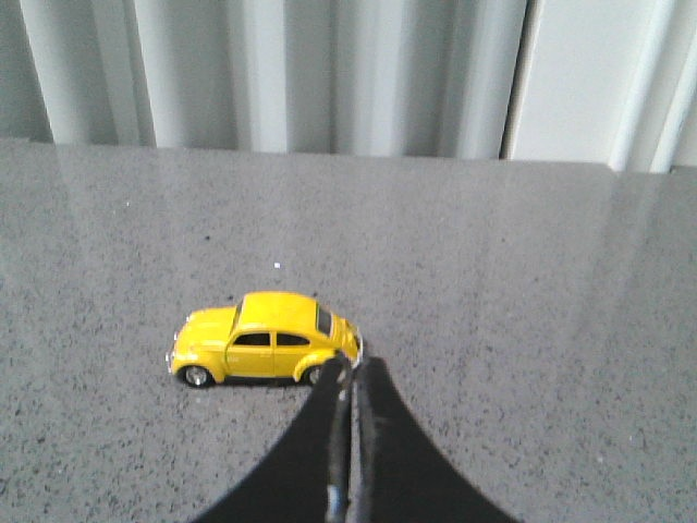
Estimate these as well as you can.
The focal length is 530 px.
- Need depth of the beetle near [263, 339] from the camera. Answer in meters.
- Close to 0.292 m.
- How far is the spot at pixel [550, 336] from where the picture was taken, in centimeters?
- Estimated at 35.1 cm.
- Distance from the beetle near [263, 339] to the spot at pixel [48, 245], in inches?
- Close to 9.6 in.
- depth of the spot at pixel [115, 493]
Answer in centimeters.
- 24.4 cm.
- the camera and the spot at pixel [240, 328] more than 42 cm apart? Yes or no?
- No.
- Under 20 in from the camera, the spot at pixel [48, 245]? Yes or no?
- Yes.
